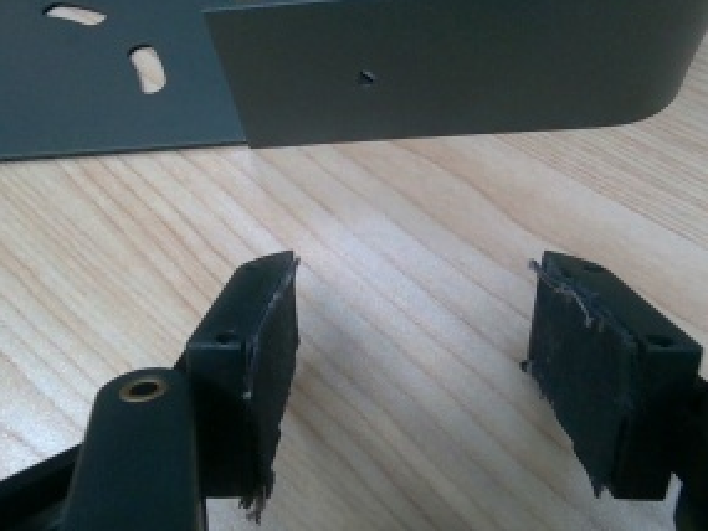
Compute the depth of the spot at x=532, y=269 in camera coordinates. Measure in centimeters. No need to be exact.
About 12 centimeters from the camera.
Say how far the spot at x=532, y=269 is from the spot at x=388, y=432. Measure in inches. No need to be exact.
Straight line: 2 inches.
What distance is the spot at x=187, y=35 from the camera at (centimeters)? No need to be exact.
Depth: 17 centimeters.
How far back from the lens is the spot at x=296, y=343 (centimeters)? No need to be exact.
10 centimeters from the camera.
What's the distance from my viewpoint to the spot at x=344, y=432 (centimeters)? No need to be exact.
I'd estimate 10 centimeters.
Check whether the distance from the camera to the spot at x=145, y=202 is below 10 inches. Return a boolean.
True
